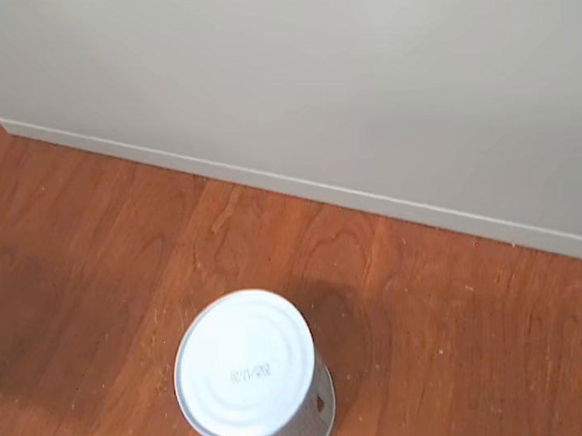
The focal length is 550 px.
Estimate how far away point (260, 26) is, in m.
0.301
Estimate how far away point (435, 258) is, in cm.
35.7
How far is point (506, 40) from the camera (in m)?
0.243
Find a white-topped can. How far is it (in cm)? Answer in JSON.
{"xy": [256, 389], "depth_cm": 27.4}
